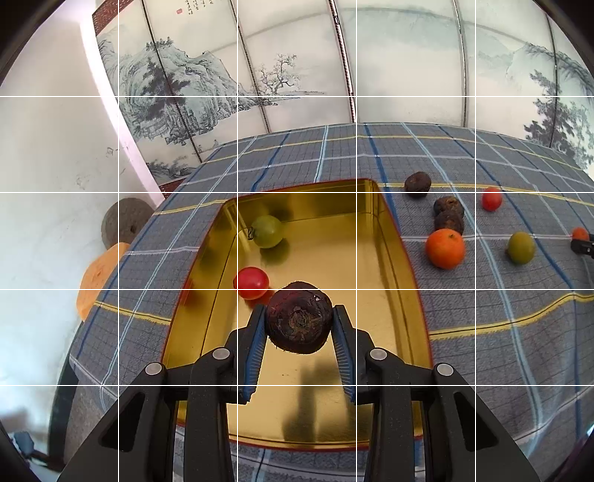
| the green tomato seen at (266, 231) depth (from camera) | 234 millimeters |
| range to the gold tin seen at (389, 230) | 190 millimeters |
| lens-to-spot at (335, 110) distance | 819 millimeters |
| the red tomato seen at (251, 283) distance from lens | 194 millimeters |
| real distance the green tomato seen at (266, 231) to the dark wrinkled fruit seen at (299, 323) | 148 millimeters |
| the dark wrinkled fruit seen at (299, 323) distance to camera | 100 millimeters |
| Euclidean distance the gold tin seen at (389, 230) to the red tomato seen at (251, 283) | 130 millimeters |
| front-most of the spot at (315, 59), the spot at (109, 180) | the spot at (315, 59) |
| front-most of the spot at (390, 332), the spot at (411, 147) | the spot at (390, 332) |
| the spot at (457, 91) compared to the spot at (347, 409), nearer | the spot at (347, 409) |
